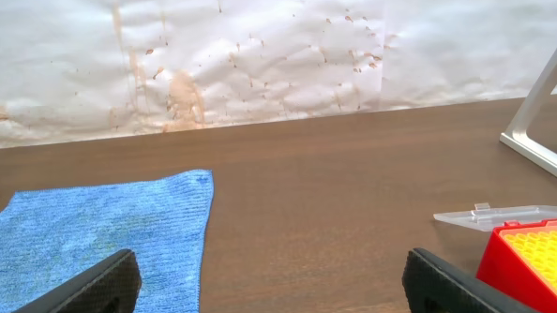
Test item: indicate whether the blue cloth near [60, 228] is located left or right of the gripper. Answer in a sentence. Answer: Horizontally, the blue cloth is offset from the gripper to the left.
Determine if the end effector, advanced 0.3 metres along its pointing direction, would still be short of the blue cloth. Write 1 for yes and 0 for no. Answer: 0
